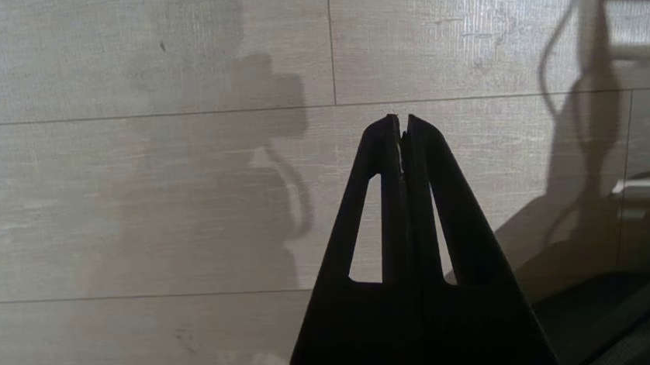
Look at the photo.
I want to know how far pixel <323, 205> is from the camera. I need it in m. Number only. 0.519
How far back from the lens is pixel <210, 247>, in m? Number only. 0.544
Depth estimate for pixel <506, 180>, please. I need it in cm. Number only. 49.6
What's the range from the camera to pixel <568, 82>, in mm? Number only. 460
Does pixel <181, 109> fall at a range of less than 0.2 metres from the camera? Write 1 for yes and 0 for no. 0
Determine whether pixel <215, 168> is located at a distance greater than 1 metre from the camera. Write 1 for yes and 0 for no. 0
